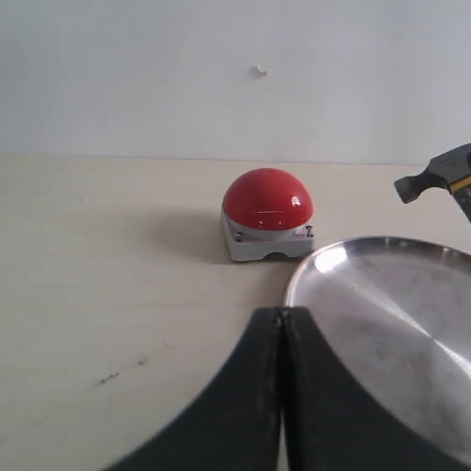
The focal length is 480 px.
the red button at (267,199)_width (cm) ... 9.4
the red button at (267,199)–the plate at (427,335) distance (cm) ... 18.6
